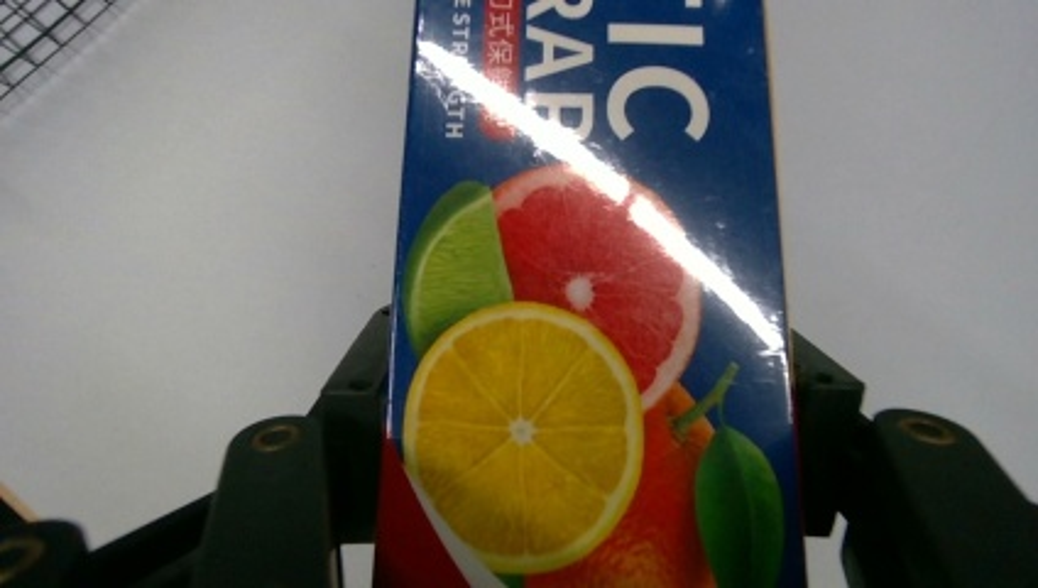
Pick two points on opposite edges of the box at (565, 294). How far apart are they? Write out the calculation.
True span ≈ 5.4 cm
Opposite edges: (395, 294), (782, 294)
Span in the image = 782 − 395 = 387 px
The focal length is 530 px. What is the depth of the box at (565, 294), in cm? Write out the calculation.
Distance from the camera = focal length × true span / span in the image = 530 × 5.4 / 387 = 7.4 cm
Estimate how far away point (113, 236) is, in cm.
21.6
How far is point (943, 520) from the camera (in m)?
0.052
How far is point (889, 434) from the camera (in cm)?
6.5
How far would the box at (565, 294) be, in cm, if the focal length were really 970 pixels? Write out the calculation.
Distance from the camera = focal length × true span / span in the image = 970 × 5.4 / 387 = 13.5 cm
